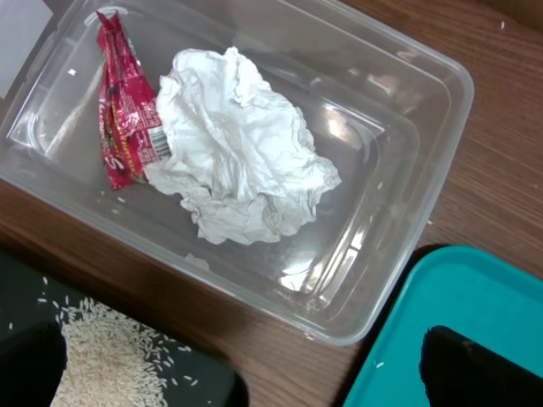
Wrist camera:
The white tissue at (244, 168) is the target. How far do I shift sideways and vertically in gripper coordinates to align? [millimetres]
1 mm right / 27 mm down.
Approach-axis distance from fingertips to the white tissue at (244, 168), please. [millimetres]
201 mm.
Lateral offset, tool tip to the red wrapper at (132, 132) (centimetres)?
8.9 cm left.
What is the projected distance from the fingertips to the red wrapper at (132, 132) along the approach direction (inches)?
8.8 in.
